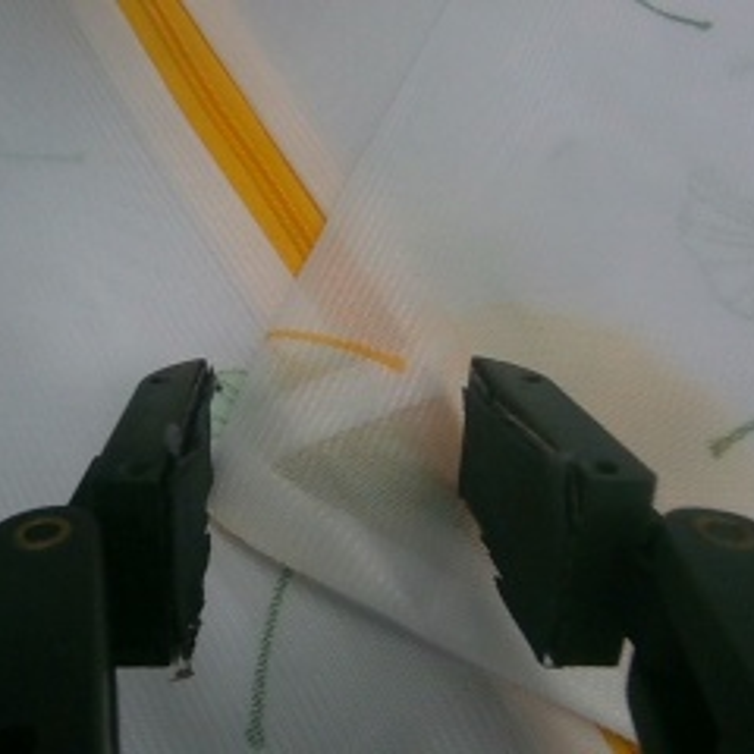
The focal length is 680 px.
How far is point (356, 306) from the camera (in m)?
0.121
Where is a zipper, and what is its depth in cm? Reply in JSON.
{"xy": [224, 133], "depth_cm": 13.5}
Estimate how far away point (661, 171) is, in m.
0.133
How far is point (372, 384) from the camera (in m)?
0.115
